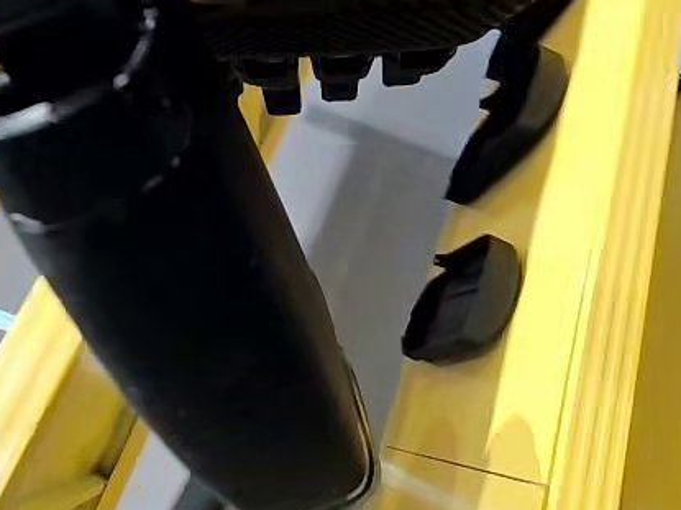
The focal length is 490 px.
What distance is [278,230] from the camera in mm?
73

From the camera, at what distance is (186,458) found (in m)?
0.084

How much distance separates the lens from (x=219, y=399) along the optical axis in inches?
2.99

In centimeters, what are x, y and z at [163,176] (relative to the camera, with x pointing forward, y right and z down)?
(5.8, -2.2, -1.0)

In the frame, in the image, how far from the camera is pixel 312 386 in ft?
0.268

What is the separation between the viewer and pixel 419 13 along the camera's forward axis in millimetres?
67

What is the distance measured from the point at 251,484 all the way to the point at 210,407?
0.071 feet

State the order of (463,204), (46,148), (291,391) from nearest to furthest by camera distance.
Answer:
(46,148)
(291,391)
(463,204)

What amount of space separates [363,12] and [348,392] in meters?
0.064

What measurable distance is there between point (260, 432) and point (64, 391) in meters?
0.305

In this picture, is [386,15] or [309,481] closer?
[386,15]

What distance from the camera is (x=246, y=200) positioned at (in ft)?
0.216

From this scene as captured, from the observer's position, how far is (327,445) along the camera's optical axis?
90mm

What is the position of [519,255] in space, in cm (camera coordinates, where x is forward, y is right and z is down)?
(52.0, 17.9, -0.1)

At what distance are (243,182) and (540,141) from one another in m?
0.592

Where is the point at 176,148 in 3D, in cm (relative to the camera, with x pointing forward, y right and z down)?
(5.8, -2.0, -1.3)

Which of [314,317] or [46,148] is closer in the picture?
[46,148]

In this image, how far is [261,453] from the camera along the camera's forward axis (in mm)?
85

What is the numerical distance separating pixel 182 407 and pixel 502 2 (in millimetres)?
73

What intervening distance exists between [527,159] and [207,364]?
600mm

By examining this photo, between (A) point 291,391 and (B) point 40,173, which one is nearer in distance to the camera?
(B) point 40,173

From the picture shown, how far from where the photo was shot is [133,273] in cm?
6.2

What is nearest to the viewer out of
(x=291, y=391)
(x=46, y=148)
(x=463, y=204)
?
(x=46, y=148)
